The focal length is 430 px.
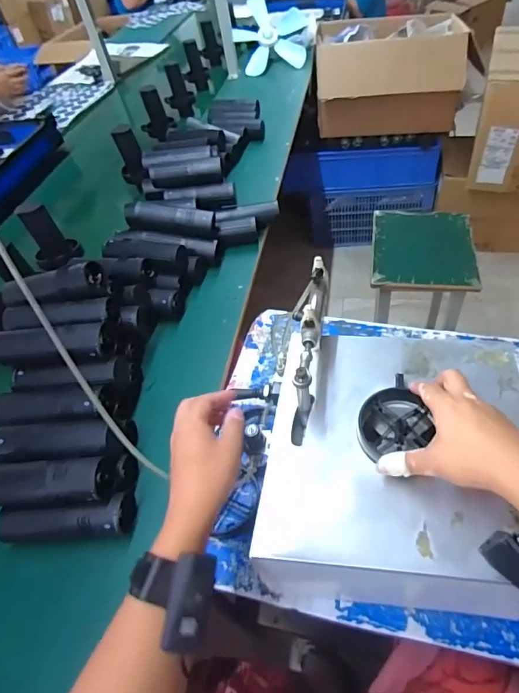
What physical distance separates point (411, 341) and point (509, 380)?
0.432 ft

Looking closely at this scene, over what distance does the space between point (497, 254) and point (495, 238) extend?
0.249 feet

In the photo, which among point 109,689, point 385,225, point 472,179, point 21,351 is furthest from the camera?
point 472,179

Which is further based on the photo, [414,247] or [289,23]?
[289,23]

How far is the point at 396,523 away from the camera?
41.8 cm

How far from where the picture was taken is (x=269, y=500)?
46.2 centimetres

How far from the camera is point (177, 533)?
39.9 centimetres

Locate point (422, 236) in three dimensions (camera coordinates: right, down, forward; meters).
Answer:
(0.427, -0.285, 1.068)

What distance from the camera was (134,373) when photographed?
30.63 inches

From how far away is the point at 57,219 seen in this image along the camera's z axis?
1652 mm

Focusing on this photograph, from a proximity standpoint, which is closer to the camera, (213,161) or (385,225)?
(213,161)

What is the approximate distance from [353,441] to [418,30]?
202.0 centimetres

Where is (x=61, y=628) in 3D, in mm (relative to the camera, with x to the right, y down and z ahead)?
(-308, 445, 712)

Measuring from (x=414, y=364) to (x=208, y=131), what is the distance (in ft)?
3.35

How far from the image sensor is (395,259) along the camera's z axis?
3.406ft

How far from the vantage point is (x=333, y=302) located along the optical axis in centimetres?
192.7

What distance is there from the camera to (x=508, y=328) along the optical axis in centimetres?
183.1

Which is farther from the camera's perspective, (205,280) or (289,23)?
(289,23)

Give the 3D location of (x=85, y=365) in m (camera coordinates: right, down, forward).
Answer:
(-0.252, 0.028, 0.664)

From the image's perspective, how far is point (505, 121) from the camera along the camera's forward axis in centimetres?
146.5

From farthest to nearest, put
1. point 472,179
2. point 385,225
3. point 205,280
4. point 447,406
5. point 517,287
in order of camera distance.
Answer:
point 517,287 → point 472,179 → point 385,225 → point 205,280 → point 447,406

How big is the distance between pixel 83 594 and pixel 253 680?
1.082 feet

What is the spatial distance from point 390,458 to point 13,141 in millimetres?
1781
